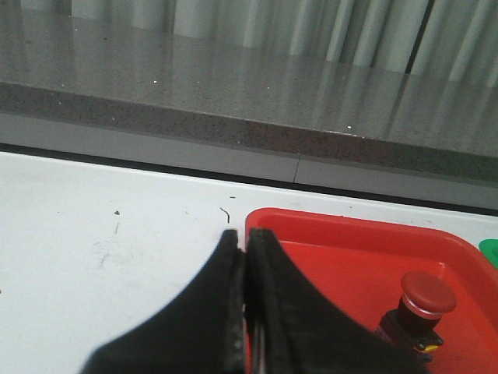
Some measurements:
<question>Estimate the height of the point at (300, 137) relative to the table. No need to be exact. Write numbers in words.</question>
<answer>Eight centimetres</answer>
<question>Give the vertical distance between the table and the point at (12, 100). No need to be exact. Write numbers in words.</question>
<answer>Seven centimetres</answer>
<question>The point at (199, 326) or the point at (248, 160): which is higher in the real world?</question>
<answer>The point at (199, 326)</answer>
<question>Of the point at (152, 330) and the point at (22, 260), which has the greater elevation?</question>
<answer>The point at (152, 330)</answer>
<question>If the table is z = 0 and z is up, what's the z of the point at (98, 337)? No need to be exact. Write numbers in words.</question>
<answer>Zero centimetres</answer>
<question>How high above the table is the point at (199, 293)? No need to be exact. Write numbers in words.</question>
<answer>Nineteen centimetres</answer>
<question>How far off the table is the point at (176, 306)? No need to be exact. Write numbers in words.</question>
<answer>Twenty centimetres</answer>
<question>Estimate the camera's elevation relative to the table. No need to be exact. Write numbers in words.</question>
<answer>Twenty-five centimetres</answer>
